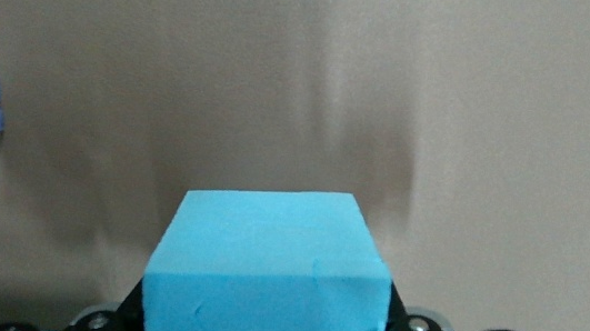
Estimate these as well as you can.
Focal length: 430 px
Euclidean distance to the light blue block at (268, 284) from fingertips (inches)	2.6
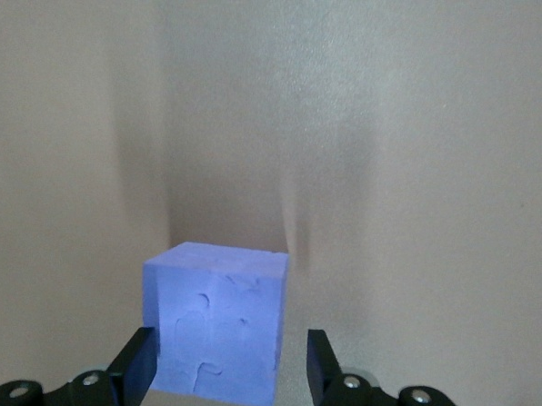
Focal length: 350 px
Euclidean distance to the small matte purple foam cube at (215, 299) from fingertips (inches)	1.3
